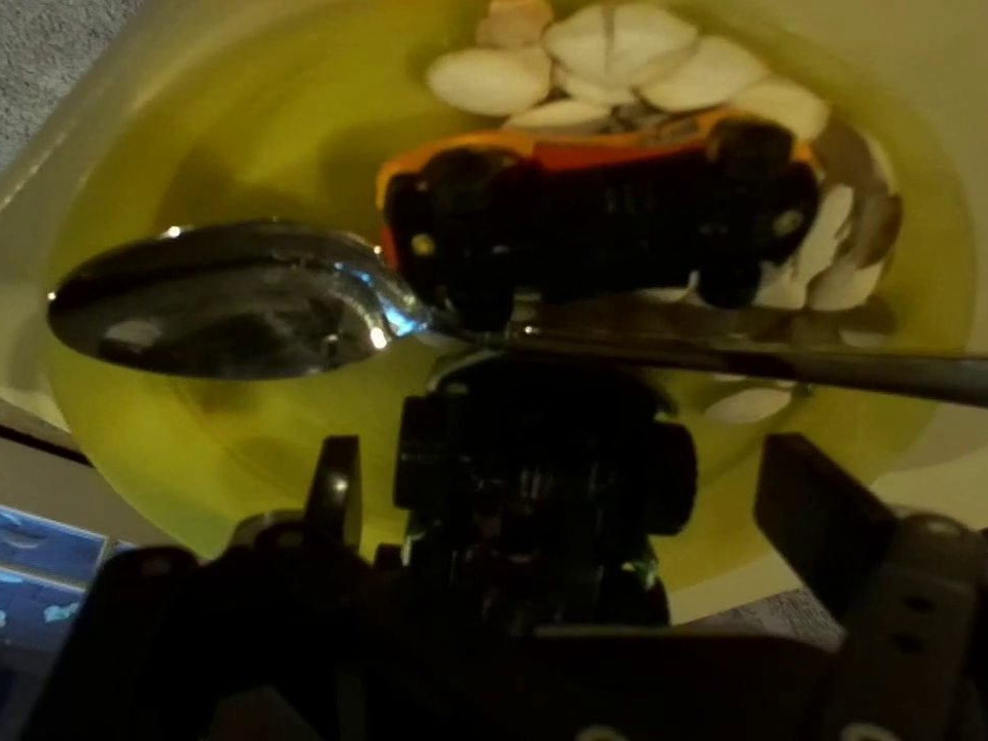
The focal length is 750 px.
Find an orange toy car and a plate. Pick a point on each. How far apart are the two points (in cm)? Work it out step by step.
Orange toy car: pixel (603, 215), depth ~ 12.0 cm
Plate: pixel (222, 125), depth ~ 13.1 cm
Offset in the image plane ~ 6.6 cm
Depth offset = 13.1 - 12.0 = 1.1 cm
Total distance = sqrt(offset in the image plane**2 + depth offset**2) = sqrt(6.6**2 + 1.1**2) = 6.7 cm
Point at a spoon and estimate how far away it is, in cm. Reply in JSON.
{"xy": [243, 304], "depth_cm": 14.3}
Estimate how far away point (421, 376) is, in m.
0.178
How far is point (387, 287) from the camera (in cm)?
14.3
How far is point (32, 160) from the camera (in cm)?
14.3
